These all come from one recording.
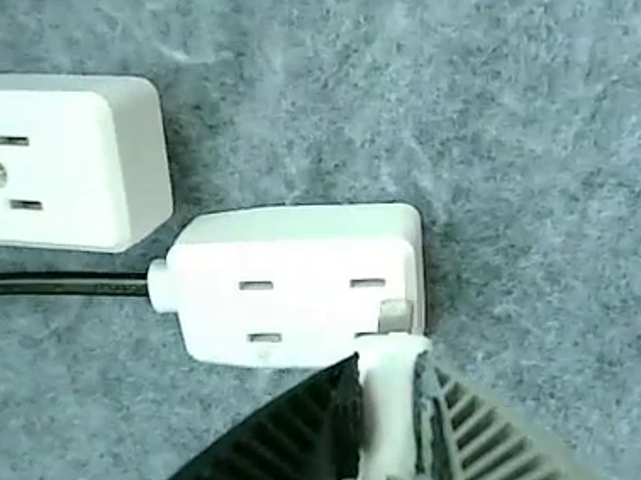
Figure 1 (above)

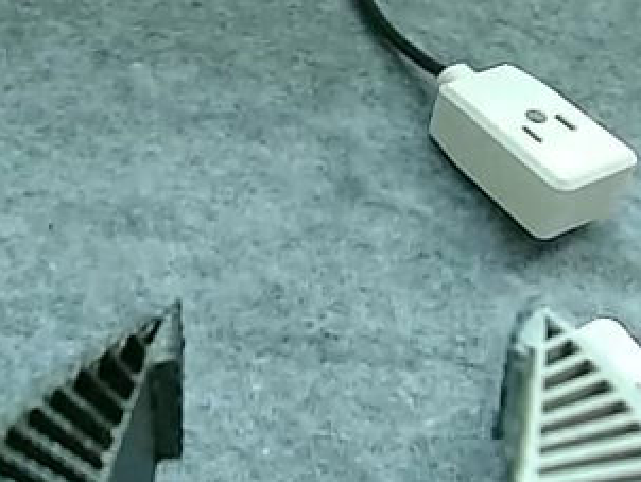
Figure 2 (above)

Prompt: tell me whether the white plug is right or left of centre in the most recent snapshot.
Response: Right

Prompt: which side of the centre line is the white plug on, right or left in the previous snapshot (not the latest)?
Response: Left

